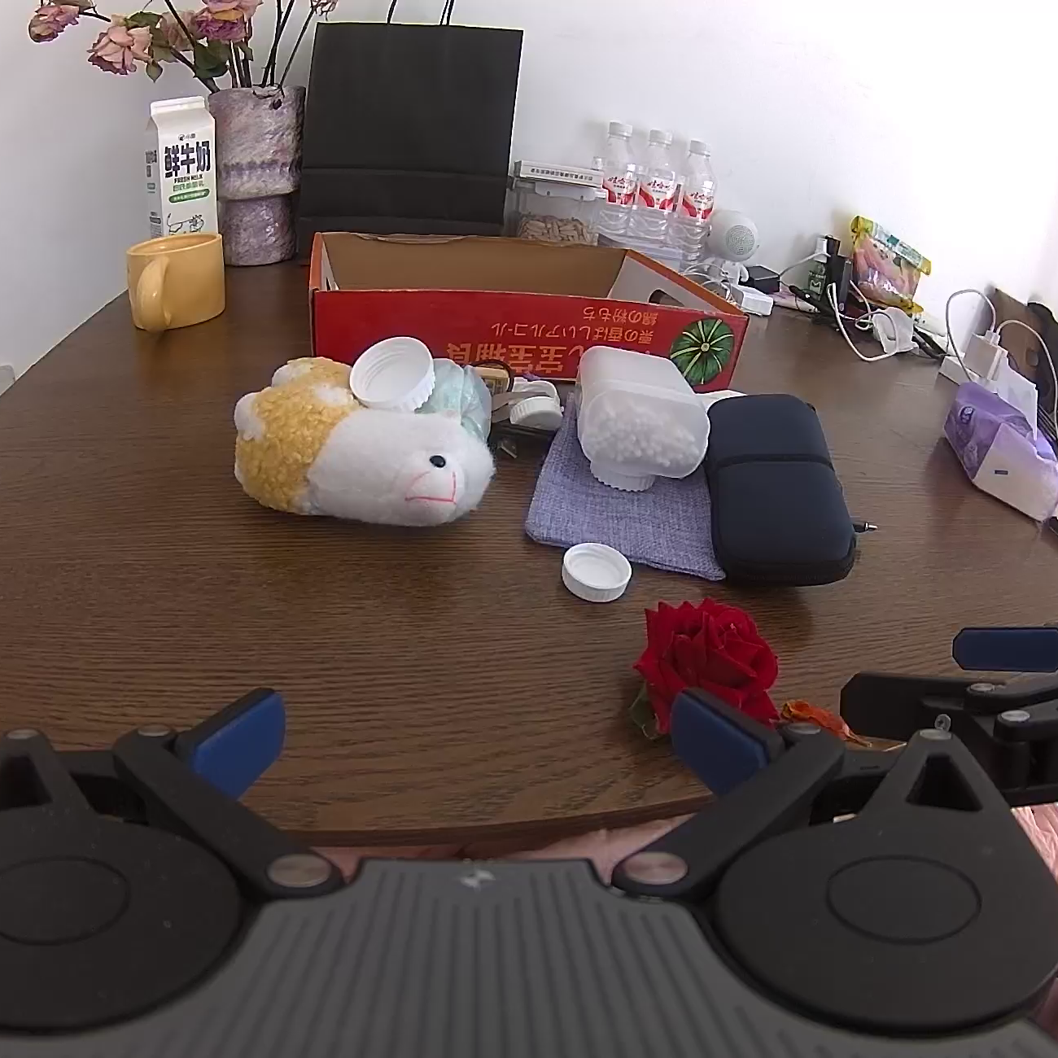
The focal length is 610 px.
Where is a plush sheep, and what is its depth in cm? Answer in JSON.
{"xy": [308, 453], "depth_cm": 24.9}
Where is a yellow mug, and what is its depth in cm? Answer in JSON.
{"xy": [172, 273], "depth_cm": 44.8}
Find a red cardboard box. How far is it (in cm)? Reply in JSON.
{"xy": [521, 303], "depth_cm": 37.4}
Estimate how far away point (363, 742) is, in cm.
19.1
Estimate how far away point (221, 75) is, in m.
0.51
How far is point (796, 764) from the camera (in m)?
0.08
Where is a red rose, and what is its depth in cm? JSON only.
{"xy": [710, 644], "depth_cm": 19.0}
